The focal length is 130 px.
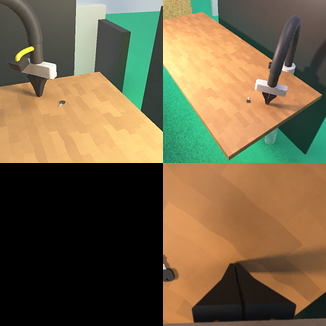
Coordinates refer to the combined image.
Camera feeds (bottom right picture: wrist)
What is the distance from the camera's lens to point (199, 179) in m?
0.129

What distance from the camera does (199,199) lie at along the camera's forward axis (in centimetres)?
13.6

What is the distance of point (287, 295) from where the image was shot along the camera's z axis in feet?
0.615

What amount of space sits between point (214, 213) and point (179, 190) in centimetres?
4.3

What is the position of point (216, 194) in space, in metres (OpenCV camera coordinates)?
(-0.030, -0.052, 0.136)

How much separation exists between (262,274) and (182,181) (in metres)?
0.141

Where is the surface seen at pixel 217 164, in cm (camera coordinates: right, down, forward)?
(-2.7, -7.8, 12.7)

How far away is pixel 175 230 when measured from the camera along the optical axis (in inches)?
5.66

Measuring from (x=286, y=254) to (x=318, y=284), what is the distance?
6.2 cm

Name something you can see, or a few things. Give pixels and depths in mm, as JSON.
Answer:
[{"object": "key", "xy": [165, 271], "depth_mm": 157}]

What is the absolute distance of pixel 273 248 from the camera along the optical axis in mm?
163

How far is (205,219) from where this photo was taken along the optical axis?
14.3cm

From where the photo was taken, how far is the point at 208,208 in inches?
5.50

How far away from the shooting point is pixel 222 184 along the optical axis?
134 millimetres
